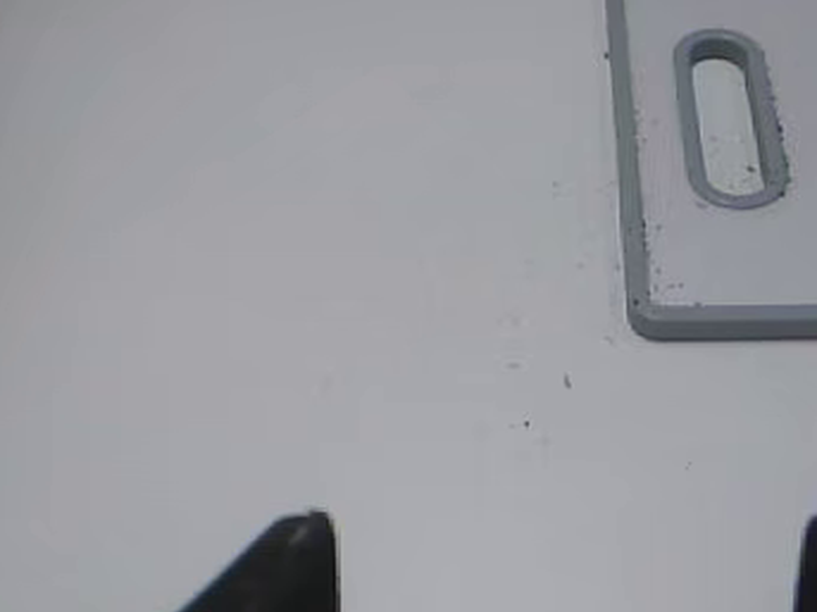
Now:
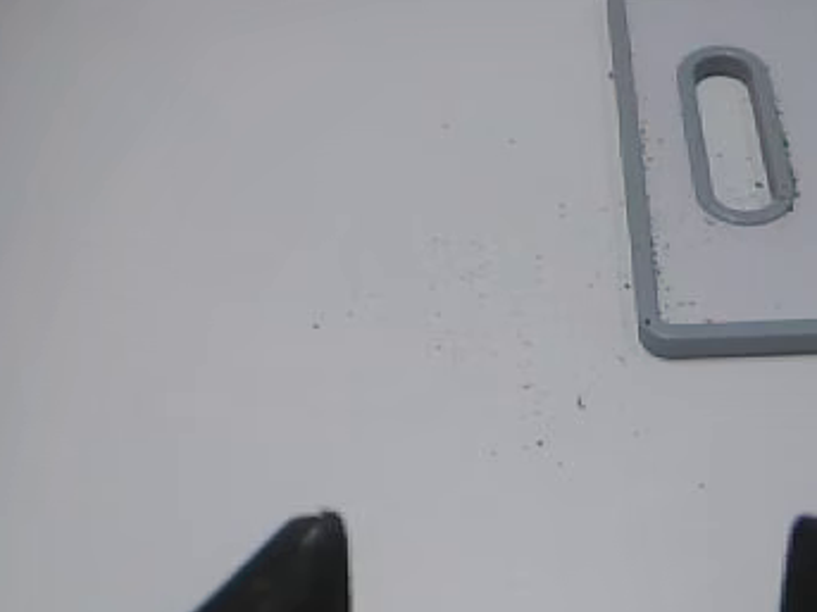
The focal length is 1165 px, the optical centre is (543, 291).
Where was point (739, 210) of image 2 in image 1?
[731, 194]
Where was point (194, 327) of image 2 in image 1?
[181, 297]
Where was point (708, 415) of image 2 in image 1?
[695, 398]
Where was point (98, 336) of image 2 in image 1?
[85, 305]
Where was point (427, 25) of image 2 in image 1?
out of view
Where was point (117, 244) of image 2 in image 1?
[106, 212]
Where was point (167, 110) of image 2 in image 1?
[158, 78]
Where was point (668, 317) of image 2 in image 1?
[657, 299]
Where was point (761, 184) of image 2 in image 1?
[753, 169]
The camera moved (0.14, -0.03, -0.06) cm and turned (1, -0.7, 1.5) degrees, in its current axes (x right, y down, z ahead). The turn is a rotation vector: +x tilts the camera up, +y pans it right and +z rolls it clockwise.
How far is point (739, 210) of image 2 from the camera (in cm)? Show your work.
Same point in image 1: (731, 194)
Lens distortion: small
Corrected for the turn = (731, 194) rotated by (-1, 0.7, -1.5) degrees = (743, 209)
Parallax in x = 743 - 739 = 4 px, too small to triangulate
Estimated depth ≈ 47.0 cm
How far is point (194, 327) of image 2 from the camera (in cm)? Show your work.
Same point in image 1: (181, 297)
Lens distortion: small
Corrected for the turn = (181, 297) rotated by (-1, 0.7, -1.5) degrees = (197, 327)
Parallax in x = 197 - 194 = 3 px, too small to triangulate
Estimated depth ≈ 44.9 cm
